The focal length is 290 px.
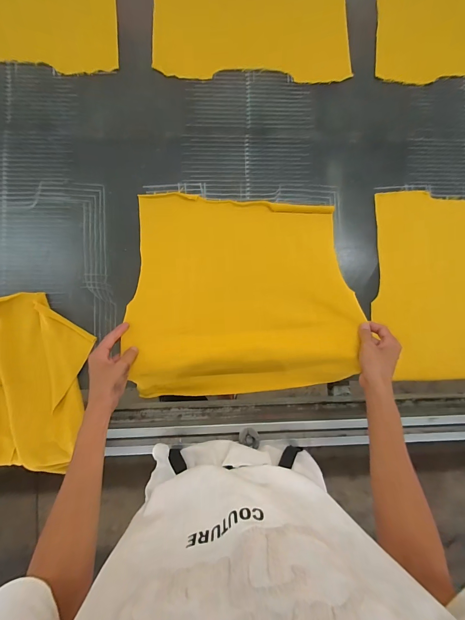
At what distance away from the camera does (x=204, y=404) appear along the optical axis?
59.0cm

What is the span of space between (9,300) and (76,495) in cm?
40.0

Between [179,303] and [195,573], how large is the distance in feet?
1.333

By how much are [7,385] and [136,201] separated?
432mm

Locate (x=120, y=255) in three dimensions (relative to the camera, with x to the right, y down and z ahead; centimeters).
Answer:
(-22.9, -11.2, 58.9)

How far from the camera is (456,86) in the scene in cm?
66.0

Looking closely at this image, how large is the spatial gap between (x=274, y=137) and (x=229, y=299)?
365mm

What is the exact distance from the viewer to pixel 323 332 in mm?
553

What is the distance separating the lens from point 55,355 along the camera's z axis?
22.18 inches

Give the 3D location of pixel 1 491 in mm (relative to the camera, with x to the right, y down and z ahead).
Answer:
(-1032, 811, 1286)

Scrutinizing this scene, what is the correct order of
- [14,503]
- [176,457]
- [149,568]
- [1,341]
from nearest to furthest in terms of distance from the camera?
[149,568] → [176,457] → [1,341] → [14,503]

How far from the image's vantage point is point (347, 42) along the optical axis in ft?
2.103

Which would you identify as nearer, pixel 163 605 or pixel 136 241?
pixel 163 605

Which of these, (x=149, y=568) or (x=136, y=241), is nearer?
(x=149, y=568)

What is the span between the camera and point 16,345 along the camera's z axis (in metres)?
0.555

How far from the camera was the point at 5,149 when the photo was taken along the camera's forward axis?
0.610 meters

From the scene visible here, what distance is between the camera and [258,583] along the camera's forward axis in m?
0.243

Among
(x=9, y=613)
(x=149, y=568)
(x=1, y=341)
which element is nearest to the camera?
(x=9, y=613)

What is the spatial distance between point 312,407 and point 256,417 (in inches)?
4.74

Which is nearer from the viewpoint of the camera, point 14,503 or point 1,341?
point 1,341

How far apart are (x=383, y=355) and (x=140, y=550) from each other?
17.32 inches

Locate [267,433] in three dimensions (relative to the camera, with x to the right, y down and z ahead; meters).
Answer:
(0.071, 0.253, 0.592)

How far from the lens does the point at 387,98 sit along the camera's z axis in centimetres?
64.3
